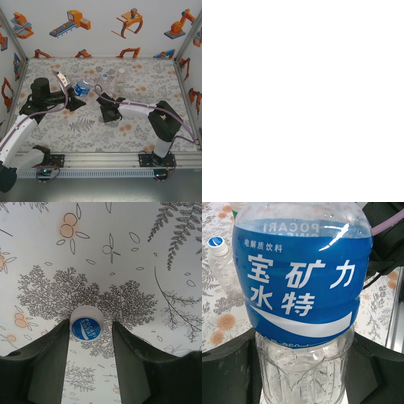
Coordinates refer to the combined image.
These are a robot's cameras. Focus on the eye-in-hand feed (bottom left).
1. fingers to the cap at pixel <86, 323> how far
That's about 1.2 centimeters.
